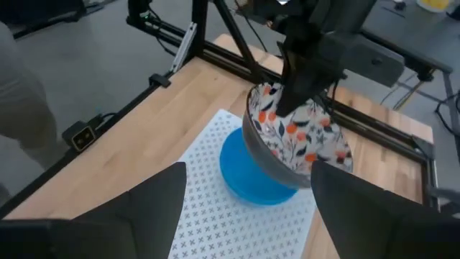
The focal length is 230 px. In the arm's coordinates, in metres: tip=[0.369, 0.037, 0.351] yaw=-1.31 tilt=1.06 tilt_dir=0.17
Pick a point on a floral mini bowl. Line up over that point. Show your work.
Floral mini bowl: at (299, 139)
Spot straight below the gripper: below the picture
Error right in the picture ~ 0.092 m
Error up in the picture ~ 0.112 m
Picture right, in the arm's axes = (cos(yaw), sin(yaw)) = (cos(-1.31), sin(-1.31)) = (0.258, -0.966)
Picture up, in the arm's axes = (-sin(yaw), cos(yaw)) = (0.966, 0.258)
Move = error right * picture right + error up * picture up = 0.092 * (0.258, -0.966) + 0.112 * (0.966, 0.258) = (0.132, -0.060) m
New position = tip + move = (0.369, 0.037) + (0.132, -0.060) = (0.501, -0.023) m
Distance to move = sqrt(0.132**2 + (-0.060)**2) = 0.145 m
Already lined up (within 0.02 m)? 0.145 >= 0.02, so no
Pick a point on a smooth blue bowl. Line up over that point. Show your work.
Smooth blue bowl: at (266, 196)
Spot straight below the gripper: below the picture
Error right in the picture ~ 0.070 m
Error up in the picture ~ 0.070 m
Picture right, in the arm's axes = (cos(yaw), sin(yaw)) = (cos(-1.31), sin(-1.31)) = (0.258, -0.966)
Picture up, in the arm's axes = (-sin(yaw), cos(yaw)) = (0.966, 0.258)
Move = error right * picture right + error up * picture up = 0.070 * (0.258, -0.966) + 0.070 * (0.966, 0.258) = (0.086, -0.050) m
New position = tip + move = (0.369, 0.037) + (0.086, -0.050) = (0.455, -0.013) m
Distance to move = sqrt(0.086**2 + (-0.050)**2) = 0.099 m
Already lined up (within 0.02 m)? 0.099 >= 0.02, so no
